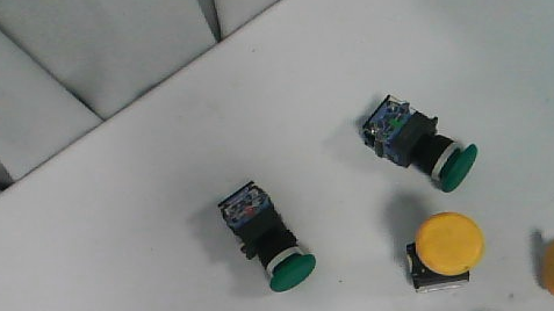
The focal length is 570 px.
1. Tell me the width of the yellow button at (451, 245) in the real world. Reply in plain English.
The span of the yellow button at (451, 245) from edge to edge is 39 millimetres.
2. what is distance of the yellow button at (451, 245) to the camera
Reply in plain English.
Measured from the camera, the yellow button at (451, 245) is 332 millimetres away.
